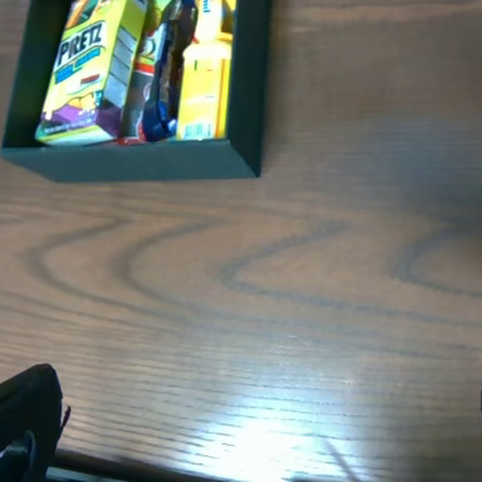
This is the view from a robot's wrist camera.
**Question:** How far left or right should I steer the arm to line up with the box at pixel column 220, row 158? Measure in centimeters. Reply in plain English.
**Answer:** From here, 3.7 cm left.

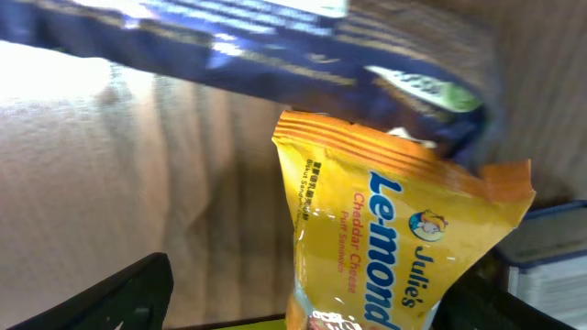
**Question:** How far left or right should I steer the arm to line up with the packet at pixel column 400, row 219? Measure in centimeters. Reply in plain English.
**Answer:** From here, 2.4 cm right.

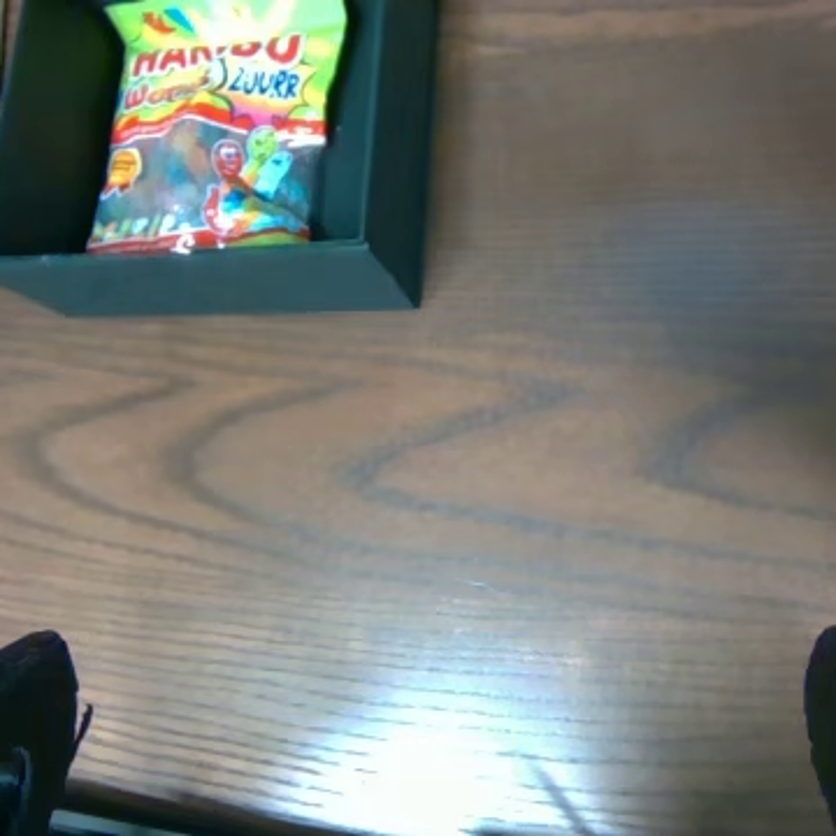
**Question:** How far left or right should I steer the arm to line up with the box at pixel column 356, row 270? Measure in centimeters. Reply in plain English.
**Answer:** From here, 3.3 cm left.

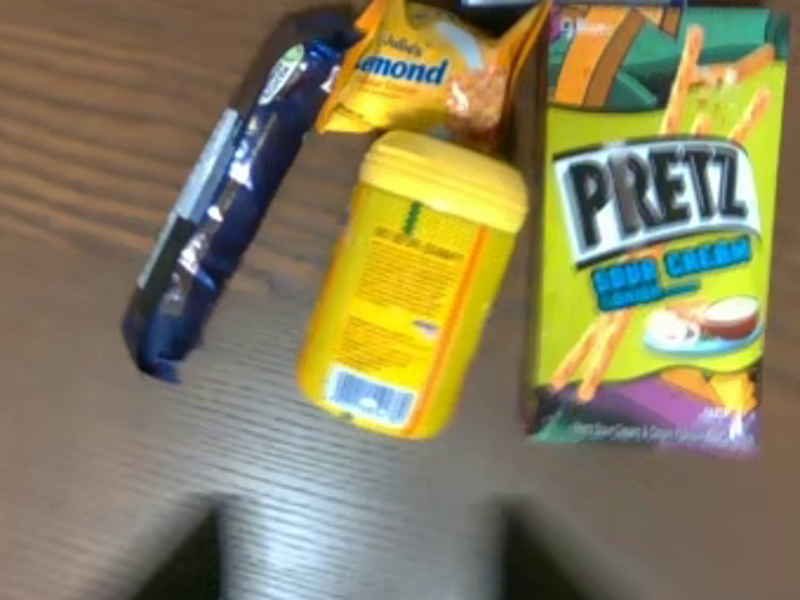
**Question:** How far left or right should I steer the arm to line up with the packet at pixel column 667, row 74? Measure in centimeters. Reply in plain English.
**Answer:** From here, 10.4 cm right.

